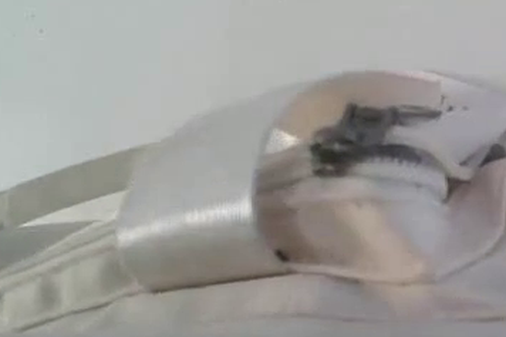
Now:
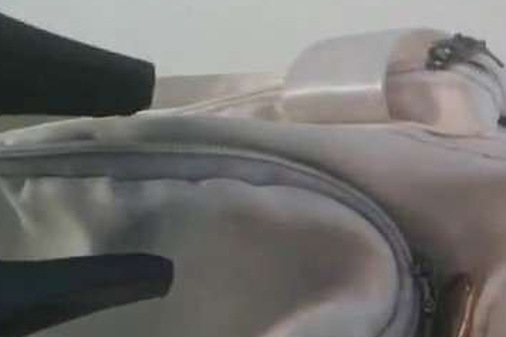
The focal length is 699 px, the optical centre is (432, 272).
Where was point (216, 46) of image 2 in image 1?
[134, 116]
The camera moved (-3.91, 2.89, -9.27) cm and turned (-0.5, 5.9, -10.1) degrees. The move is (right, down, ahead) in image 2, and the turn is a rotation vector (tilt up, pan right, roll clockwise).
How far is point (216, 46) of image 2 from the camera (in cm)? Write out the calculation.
Same point in image 1: (134, 116)
Lens distortion: small
With the camera's turn undone = (134, 116) rotated by (0.5, -5.9, 10.1) degrees = (79, 43)
Shift in x = 79 - 216 = -137 px
Pixels from centre = 79 - 432 = -353 px
Depth = (focal length * move right - pixels from centre * move ahead) / shift = (699 * (-3.91) - (-353) * (-9.27)) / (-137) = (-2733.09 - 3272.31) / (-137) = -6005.4 / (-137) = 43.8 cm
